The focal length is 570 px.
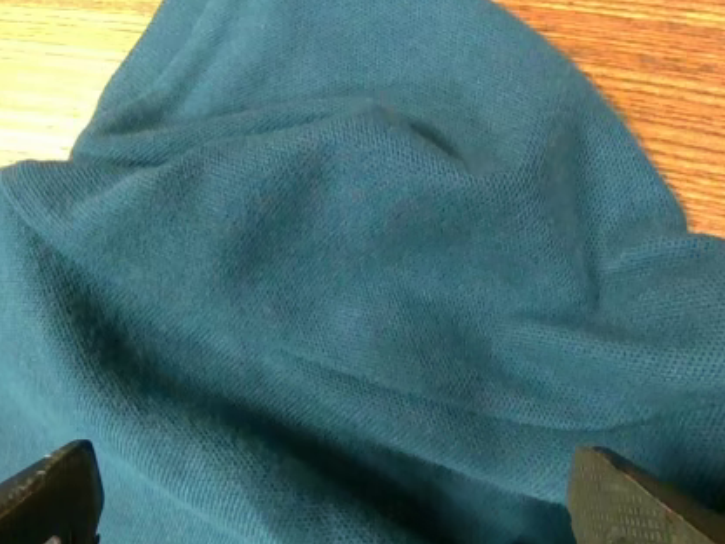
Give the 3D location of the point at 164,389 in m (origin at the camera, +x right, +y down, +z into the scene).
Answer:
(-0.053, 0.031, 0.150)

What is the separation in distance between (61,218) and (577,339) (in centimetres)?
13.5

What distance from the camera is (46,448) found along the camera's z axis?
0.17m

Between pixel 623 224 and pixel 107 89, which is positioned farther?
pixel 107 89

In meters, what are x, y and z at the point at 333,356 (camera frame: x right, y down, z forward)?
(-0.007, 0.022, 0.145)

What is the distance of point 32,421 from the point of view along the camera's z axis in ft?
0.55

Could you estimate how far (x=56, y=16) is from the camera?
0.19m

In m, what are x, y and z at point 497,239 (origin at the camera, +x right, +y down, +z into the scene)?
(0.033, -0.008, 0.140)

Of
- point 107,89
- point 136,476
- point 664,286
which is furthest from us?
point 107,89

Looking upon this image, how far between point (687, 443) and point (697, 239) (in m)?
0.05

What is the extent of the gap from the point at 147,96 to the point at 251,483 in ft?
0.39

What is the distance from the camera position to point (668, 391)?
128 millimetres

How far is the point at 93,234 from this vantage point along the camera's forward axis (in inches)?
5.80

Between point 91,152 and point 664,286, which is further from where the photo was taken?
point 91,152

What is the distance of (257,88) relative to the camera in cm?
16.6

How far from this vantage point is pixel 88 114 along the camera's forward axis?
180 millimetres

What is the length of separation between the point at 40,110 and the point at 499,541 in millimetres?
191

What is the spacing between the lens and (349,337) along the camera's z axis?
14.5cm

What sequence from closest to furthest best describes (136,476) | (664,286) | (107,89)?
(664,286), (136,476), (107,89)

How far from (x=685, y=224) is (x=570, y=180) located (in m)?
0.03

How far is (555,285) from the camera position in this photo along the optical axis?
13.7 centimetres

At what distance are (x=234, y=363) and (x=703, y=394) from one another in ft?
0.37
